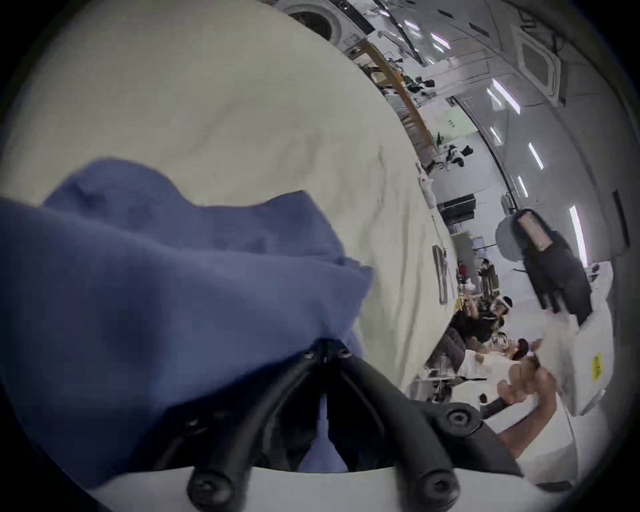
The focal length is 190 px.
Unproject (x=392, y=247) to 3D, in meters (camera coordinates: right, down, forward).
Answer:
(0.096, -0.012, 0.239)

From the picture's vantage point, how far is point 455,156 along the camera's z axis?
2.818m

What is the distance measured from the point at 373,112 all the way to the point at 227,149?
0.463m

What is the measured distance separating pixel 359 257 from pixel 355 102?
34.0 cm

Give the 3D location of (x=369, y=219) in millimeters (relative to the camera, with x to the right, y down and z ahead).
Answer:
(56, -42, 208)

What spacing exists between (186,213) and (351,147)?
0.215 m

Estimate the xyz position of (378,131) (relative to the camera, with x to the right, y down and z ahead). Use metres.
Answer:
(0.126, -0.272, 0.344)

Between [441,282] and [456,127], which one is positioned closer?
[441,282]

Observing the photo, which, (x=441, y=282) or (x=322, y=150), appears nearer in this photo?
(x=322, y=150)

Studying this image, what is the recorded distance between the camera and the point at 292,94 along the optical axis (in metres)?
0.153

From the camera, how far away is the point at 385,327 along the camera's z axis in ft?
0.620

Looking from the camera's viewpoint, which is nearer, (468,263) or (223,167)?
(223,167)

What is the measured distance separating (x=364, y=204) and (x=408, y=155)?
1.786 ft

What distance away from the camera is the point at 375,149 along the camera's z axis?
0.949 ft

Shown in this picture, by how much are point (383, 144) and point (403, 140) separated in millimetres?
394

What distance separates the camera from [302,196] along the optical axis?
13.3cm

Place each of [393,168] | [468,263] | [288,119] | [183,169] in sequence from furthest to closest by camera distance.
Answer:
[468,263]
[393,168]
[288,119]
[183,169]

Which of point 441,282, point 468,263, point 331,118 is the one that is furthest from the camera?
point 468,263

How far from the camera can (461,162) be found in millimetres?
2835

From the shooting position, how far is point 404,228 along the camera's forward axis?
0.957 ft

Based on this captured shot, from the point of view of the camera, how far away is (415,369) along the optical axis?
0.235m

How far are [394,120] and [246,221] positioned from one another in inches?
33.93

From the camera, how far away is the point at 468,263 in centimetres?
269.7
